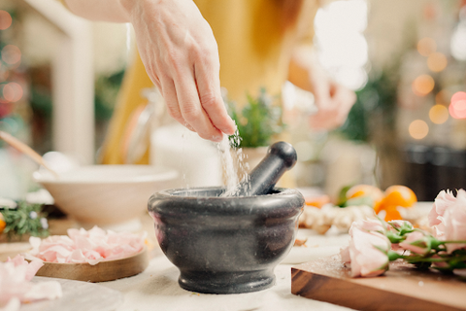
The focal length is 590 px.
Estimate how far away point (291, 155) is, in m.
0.594
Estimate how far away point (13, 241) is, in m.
0.695
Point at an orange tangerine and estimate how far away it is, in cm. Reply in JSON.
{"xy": [396, 198], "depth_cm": 78.7}
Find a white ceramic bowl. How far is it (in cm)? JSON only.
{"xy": [106, 191], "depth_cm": 70.9}
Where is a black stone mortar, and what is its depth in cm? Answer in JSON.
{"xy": [226, 236], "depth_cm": 49.9}
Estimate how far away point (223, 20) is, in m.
1.100
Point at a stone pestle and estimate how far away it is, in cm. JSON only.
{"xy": [266, 171], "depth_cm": 57.6}
